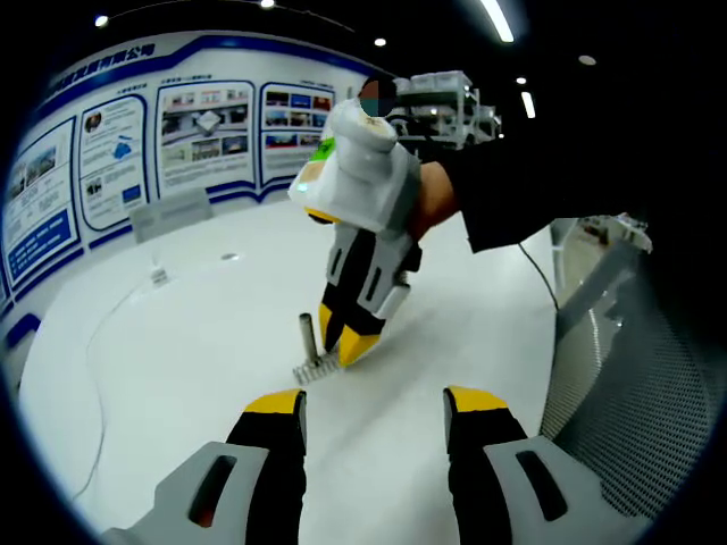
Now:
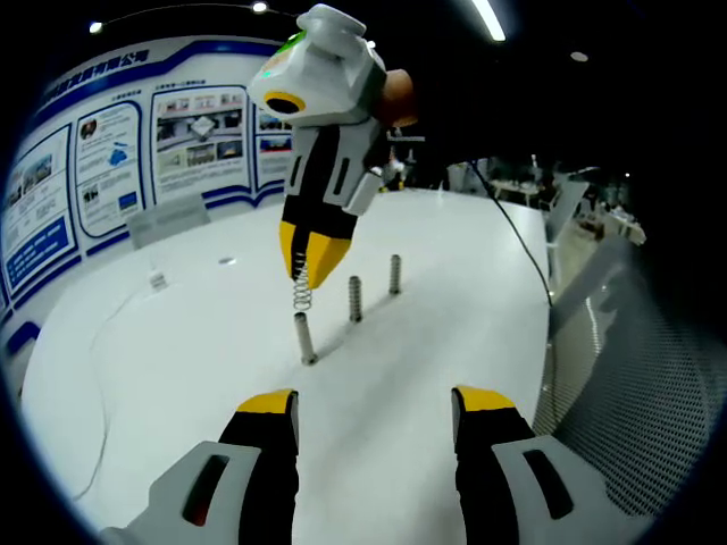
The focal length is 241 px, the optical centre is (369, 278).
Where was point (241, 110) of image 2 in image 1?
[247, 106]
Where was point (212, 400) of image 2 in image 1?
[212, 401]
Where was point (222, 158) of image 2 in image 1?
[226, 153]
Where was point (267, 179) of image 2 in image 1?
[272, 176]
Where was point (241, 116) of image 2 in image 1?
[247, 111]
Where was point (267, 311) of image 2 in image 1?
[270, 310]
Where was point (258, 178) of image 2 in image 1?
[263, 174]
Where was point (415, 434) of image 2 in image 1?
[421, 441]
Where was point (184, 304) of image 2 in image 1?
[185, 301]
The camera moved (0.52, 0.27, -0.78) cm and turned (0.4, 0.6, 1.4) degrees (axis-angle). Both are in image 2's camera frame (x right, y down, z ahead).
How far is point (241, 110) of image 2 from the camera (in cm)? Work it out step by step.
Same point in image 1: (247, 106)
Lens distortion: too large to triangulate
Estimated depth ≈ 157.8 cm
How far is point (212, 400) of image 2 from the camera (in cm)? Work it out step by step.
Same point in image 1: (212, 401)
Lens distortion: too large to triangulate
Estimated depth ≈ 17.4 cm
